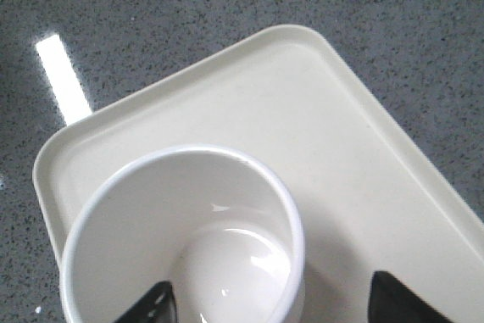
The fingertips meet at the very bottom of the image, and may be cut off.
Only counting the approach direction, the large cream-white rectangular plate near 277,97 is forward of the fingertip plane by 204 millimeters.
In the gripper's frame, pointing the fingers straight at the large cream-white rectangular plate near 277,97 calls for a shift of 2 millimeters to the right and 30 millimeters up.
